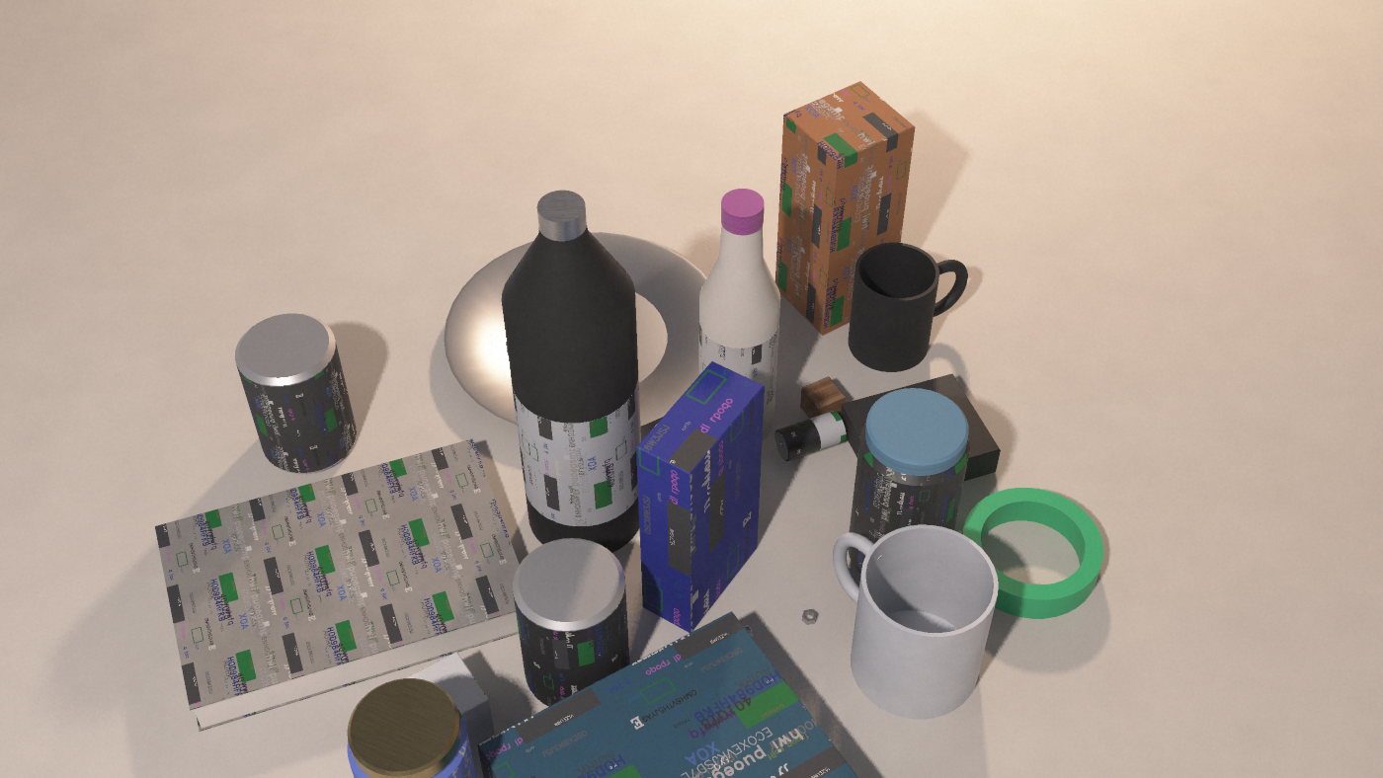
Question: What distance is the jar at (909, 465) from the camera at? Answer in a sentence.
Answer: I'd estimate 109.2 cm.

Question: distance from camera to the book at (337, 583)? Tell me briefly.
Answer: Depth: 117.0 cm.

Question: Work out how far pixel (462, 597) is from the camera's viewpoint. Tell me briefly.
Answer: Approximately 116.1 cm.

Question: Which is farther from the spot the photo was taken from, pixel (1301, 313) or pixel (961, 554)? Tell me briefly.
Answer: Farther: pixel (1301, 313)

